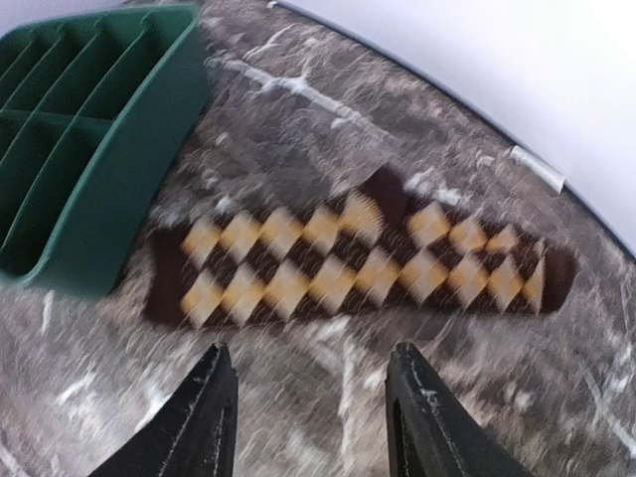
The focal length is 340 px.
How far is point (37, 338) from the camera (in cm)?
20.1
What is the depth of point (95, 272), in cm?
18.7
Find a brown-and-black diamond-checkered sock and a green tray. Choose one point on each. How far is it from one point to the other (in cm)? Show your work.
Brown-and-black diamond-checkered sock: pixel (376, 247), depth ≈ 21.4 cm
Green tray: pixel (104, 89), depth ≈ 20.9 cm
Difference in the image plane ≈ 23.0 cm
Depth difference = 21.4 - 20.9 = 0.5 cm
Total distance = sqrt(difference in the image plane^2 + depth difference^2) = sqrt(23.0^2 + 0.5^2) = 23.0 cm
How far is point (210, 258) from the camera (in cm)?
21.9
